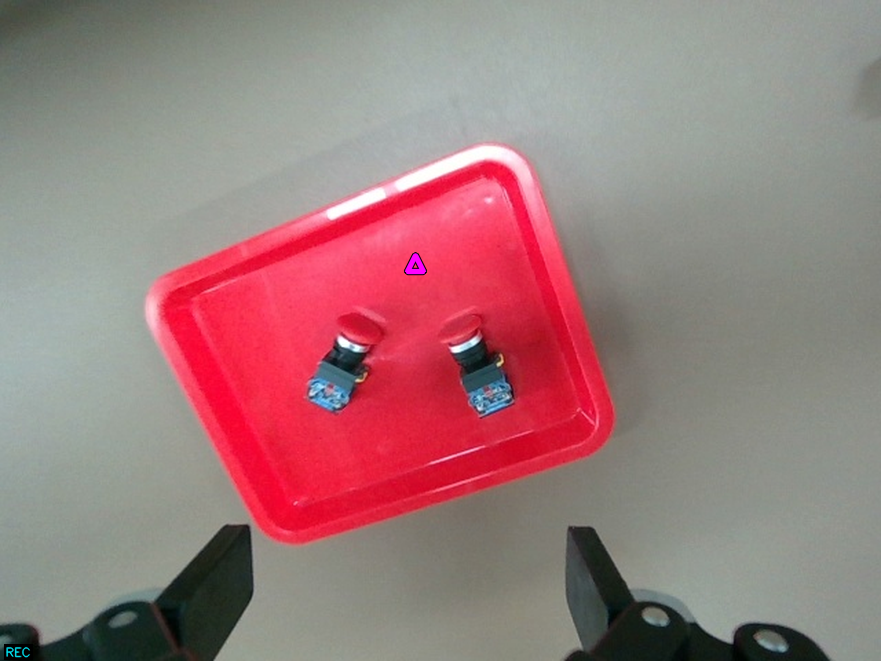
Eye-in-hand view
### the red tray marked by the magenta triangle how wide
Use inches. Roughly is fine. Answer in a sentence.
The real-world width of the red tray marked by the magenta triangle is close to 13 in.

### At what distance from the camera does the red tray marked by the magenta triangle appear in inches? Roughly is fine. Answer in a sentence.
The red tray marked by the magenta triangle appears at a camera distance of 17 in.

